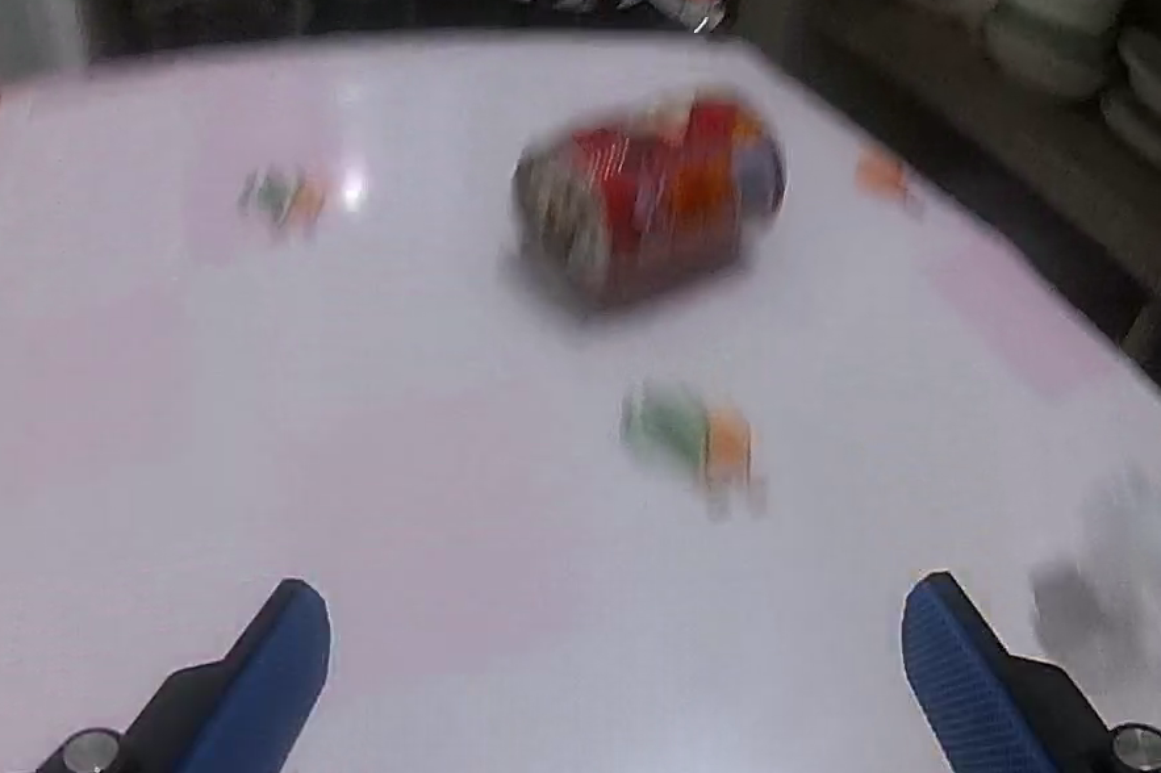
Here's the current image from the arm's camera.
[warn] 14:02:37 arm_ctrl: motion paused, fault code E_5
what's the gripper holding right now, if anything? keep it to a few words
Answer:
nothing, it's empty
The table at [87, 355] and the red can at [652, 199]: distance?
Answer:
21.2 centimetres
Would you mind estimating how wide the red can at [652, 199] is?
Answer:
6.6 centimetres
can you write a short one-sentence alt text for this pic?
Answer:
a blurry view of a red can-like object lying on its side on a white and pink patterned table.
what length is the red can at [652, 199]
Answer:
10.5 centimetres
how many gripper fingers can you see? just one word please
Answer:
two
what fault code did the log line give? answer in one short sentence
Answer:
the fault code was E_5.
